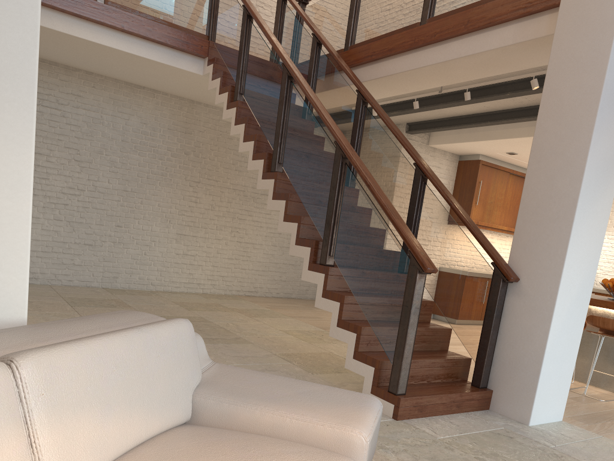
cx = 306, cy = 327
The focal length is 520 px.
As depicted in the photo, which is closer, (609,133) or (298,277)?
(609,133)

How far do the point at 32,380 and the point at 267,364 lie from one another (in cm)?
326

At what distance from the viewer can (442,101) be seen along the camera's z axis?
6374 mm

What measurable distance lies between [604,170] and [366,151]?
229cm

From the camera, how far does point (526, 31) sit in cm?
411

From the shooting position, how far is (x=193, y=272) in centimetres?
830

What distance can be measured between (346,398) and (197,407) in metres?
0.59

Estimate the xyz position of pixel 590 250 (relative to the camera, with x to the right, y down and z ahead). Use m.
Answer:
(2.04, -0.56, 3.76)

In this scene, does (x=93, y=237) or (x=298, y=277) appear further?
(x=298, y=277)

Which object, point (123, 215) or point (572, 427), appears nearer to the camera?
point (572, 427)

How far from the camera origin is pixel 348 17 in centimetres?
602

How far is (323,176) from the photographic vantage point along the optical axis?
4.34 metres

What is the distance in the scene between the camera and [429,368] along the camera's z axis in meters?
3.98

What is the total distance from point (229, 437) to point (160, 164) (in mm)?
6731

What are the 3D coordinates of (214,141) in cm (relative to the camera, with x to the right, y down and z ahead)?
(-141, -287, 804)

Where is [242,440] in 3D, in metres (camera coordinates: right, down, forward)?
(-0.22, 0.39, 1.80)

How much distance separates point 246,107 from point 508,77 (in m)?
2.78

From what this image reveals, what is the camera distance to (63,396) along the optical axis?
4.53 feet

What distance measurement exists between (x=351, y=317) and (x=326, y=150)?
141 centimetres

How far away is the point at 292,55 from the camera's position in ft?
21.1

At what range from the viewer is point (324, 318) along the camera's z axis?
7604 millimetres

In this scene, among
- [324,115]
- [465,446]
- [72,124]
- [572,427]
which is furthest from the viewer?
[72,124]

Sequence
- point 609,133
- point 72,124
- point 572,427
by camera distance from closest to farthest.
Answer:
1. point 609,133
2. point 572,427
3. point 72,124
